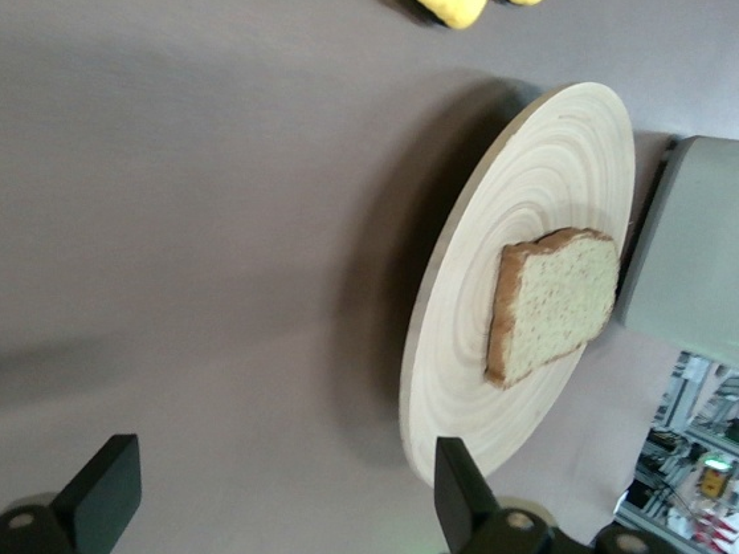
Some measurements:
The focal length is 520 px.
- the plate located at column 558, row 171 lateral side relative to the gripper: right
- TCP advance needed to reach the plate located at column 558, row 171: 21.2 cm
